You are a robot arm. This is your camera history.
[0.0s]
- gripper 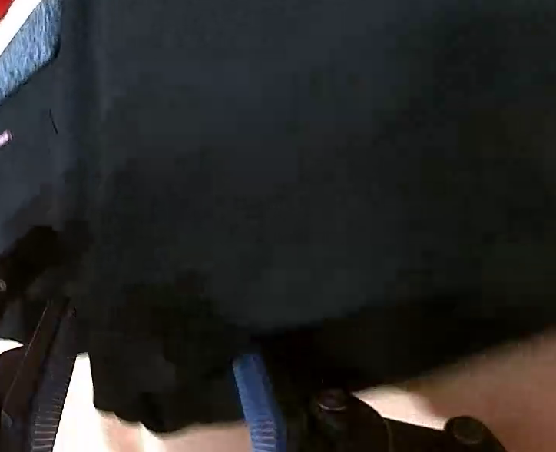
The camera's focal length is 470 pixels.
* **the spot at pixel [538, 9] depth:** 3.2 in
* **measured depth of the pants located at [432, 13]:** 3.8 in
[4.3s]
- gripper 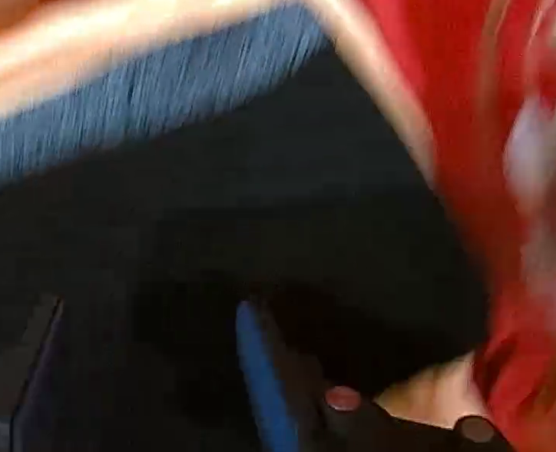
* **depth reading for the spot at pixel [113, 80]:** 8.2 in
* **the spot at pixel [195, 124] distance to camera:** 8.4 in
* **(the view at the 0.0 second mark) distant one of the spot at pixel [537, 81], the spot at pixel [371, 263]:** the spot at pixel [371, 263]
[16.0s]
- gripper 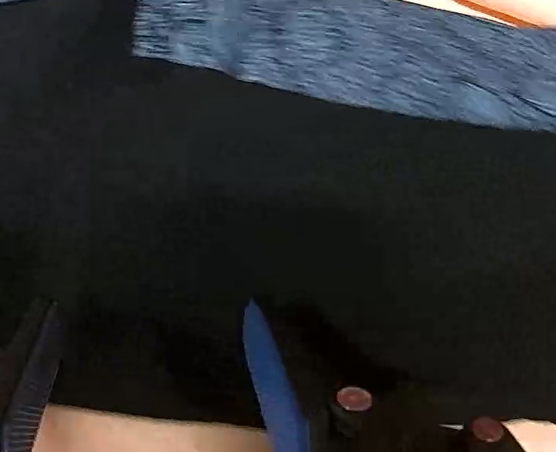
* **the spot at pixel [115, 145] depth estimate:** 7.5 in
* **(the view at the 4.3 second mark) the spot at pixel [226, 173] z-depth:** 8.3 in
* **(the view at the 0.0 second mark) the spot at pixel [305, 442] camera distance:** 3.2 in
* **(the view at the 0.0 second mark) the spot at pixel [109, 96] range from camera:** 6.7 in
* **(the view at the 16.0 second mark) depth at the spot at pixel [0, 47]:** 8.1 in
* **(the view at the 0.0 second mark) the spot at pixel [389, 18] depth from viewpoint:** 4.0 in
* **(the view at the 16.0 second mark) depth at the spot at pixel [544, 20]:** 9.0 in
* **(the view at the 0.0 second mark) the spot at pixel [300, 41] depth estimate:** 4.7 in
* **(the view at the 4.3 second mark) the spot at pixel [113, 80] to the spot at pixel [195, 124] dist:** 1.8 in
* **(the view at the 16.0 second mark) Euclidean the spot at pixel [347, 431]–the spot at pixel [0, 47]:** 9.4 in
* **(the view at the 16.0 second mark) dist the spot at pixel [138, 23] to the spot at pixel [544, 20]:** 9.2 in
